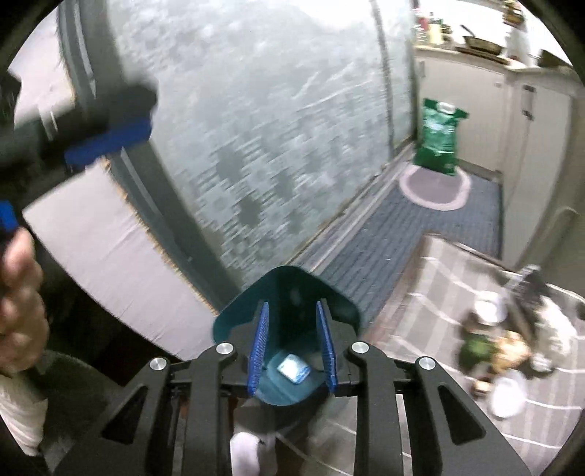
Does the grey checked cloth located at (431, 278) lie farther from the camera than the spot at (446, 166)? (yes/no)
No.

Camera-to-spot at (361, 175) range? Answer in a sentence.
The camera is separated from the spot at (361, 175) by 77.5 centimetres.

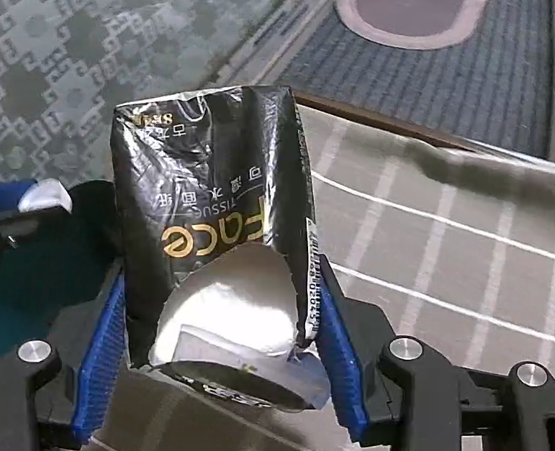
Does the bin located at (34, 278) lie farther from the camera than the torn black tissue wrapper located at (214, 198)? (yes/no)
Yes.

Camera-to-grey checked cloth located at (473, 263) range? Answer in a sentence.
The camera is separated from the grey checked cloth located at (473, 263) by 18.7 centimetres.

